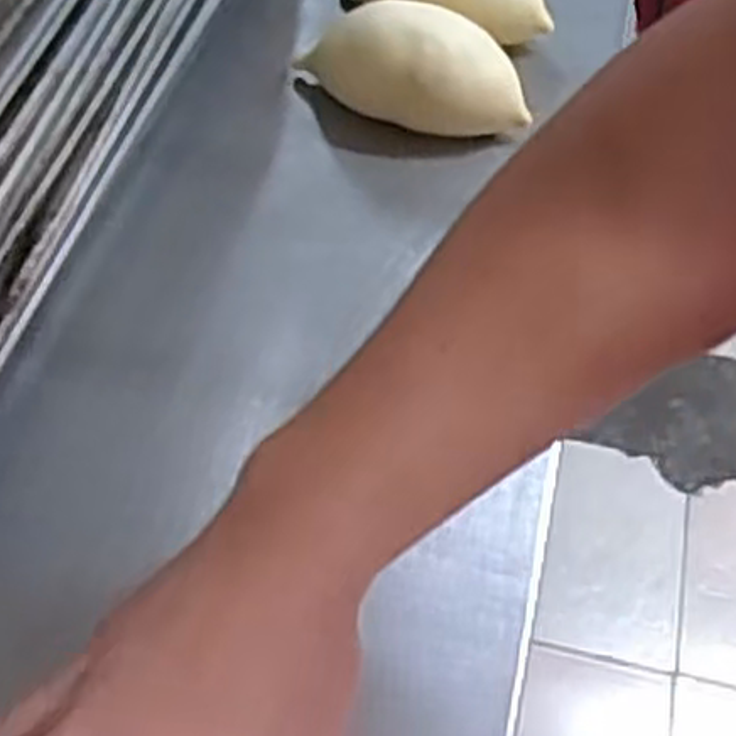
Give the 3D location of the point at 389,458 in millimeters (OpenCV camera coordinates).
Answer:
(7, 28, 386)

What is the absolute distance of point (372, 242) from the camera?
0.636 metres

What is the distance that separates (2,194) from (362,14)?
0.831 ft

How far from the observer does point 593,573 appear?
1453mm

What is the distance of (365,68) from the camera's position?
0.659m

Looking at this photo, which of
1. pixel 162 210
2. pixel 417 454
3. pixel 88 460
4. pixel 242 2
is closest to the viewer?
pixel 417 454

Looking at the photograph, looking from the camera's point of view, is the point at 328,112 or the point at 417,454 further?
the point at 328,112

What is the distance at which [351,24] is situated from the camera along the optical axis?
2.207 ft

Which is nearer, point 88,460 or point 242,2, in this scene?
point 88,460

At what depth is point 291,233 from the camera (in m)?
0.636

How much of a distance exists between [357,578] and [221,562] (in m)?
0.045

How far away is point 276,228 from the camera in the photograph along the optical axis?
63.6 cm

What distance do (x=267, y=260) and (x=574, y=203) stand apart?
300 millimetres

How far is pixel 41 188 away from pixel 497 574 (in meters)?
0.268

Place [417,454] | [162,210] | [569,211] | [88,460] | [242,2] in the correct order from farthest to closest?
[242,2]
[162,210]
[88,460]
[417,454]
[569,211]

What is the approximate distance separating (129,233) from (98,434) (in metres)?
0.119

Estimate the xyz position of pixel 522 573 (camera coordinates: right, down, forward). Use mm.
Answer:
(69, 88, 533)

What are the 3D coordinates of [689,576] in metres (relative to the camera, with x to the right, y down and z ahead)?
(0.391, 0.248, 1.458)

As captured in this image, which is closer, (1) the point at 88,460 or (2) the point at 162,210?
(1) the point at 88,460

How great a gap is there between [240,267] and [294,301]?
1.39 inches

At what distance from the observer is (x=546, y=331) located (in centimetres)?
36.1

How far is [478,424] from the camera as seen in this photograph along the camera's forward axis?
382 mm

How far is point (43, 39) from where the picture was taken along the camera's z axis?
531 mm
